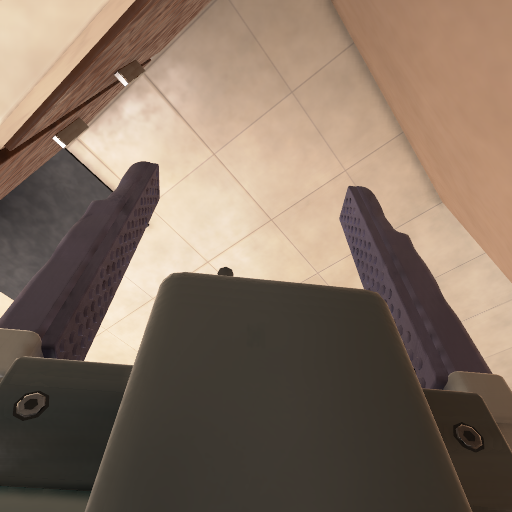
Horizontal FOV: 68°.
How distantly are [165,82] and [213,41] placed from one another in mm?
175

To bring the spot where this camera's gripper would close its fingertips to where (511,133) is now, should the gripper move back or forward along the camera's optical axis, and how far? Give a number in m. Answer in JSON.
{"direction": "forward", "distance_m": 0.215}

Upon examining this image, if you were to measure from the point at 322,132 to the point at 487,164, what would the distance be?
0.682 meters

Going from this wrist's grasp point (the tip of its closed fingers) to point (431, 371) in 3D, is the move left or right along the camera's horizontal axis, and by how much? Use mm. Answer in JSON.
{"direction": "right", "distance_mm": 41}

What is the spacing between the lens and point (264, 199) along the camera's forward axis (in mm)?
1279

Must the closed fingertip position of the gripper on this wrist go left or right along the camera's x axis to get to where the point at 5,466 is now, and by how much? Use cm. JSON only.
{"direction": "left", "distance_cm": 3.1}

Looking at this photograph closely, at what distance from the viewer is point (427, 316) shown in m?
0.098

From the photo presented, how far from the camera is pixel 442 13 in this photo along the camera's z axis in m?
0.365

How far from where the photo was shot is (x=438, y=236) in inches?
53.64

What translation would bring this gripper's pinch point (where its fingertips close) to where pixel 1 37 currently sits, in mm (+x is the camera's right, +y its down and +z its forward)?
(-141, -94, 45)

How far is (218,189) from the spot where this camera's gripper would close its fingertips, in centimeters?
111.6

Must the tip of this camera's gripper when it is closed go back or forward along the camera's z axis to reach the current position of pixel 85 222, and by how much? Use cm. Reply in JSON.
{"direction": "back", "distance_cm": 5.2}

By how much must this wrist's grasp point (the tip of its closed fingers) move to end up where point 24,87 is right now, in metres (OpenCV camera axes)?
(-0.138, -0.073, 0.060)

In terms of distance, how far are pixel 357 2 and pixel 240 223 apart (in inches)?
30.47

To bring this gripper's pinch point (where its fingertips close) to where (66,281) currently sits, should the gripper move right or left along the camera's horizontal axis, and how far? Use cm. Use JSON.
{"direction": "left", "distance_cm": 4.5}

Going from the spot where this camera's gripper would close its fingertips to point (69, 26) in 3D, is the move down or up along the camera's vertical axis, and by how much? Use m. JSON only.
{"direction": "up", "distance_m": 0.098}

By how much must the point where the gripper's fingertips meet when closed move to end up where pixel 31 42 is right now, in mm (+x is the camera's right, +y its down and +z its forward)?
(-125, -92, 46)

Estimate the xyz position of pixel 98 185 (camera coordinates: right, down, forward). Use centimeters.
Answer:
(-51.7, -23.1, 124.0)

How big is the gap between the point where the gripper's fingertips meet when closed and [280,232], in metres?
1.194

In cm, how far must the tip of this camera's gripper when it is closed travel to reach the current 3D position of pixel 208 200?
113.9
